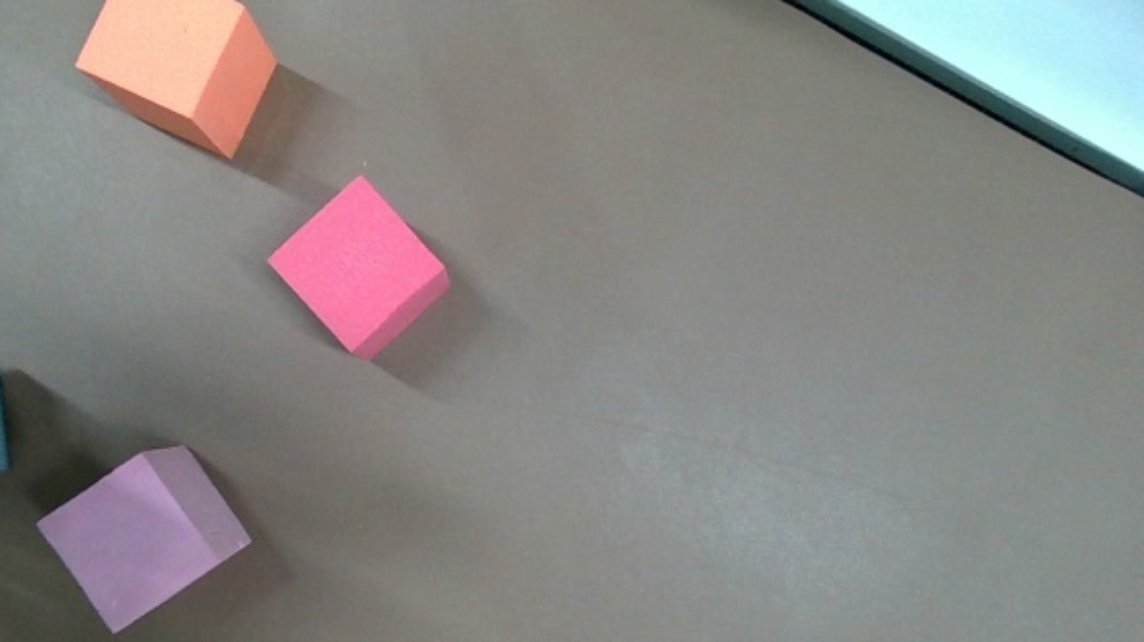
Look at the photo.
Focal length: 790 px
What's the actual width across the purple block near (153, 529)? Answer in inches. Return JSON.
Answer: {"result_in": 3}
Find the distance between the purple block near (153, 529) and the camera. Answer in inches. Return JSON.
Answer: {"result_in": 14}
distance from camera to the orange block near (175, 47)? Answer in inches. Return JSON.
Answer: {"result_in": 14}
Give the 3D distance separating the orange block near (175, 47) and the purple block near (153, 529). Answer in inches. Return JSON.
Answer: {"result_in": 9}
